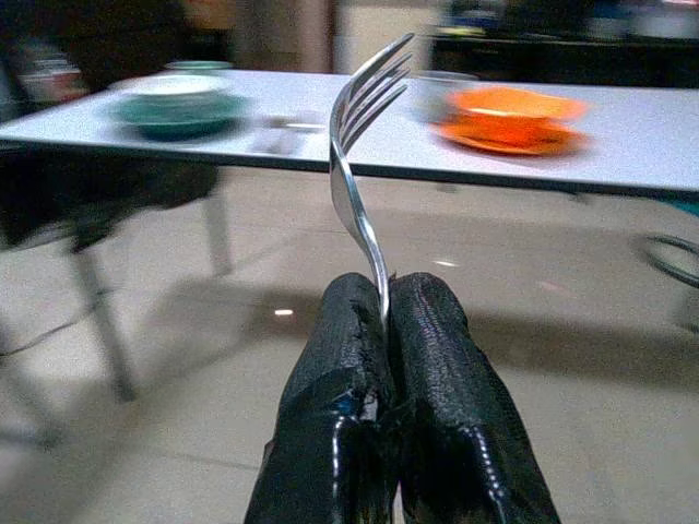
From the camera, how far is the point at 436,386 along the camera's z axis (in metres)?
0.063

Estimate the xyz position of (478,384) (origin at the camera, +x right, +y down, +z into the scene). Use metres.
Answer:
(0.019, 0.018, 0.064)

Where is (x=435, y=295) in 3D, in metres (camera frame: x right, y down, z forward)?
(0.017, 0.007, 0.085)

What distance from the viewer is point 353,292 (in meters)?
0.083

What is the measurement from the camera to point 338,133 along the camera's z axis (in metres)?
0.113

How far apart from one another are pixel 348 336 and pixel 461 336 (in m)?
0.019

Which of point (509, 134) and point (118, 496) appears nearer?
point (509, 134)

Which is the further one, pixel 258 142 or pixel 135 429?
pixel 135 429

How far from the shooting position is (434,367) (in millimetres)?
66

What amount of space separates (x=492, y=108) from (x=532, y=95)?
0.224 feet

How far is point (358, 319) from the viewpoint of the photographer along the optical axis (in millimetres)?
74

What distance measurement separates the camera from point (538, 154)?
624 millimetres

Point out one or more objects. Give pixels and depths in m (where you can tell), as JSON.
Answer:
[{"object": "fork", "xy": [340, 169]}, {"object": "grey cup", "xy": [436, 85]}, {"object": "orange plate", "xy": [508, 132], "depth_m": 0.633}]

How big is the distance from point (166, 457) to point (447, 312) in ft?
3.353

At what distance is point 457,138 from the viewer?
65.7cm

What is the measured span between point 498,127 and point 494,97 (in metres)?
0.133

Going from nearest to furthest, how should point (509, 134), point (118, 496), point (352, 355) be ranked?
1. point (352, 355)
2. point (509, 134)
3. point (118, 496)

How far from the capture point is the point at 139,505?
0.853 meters
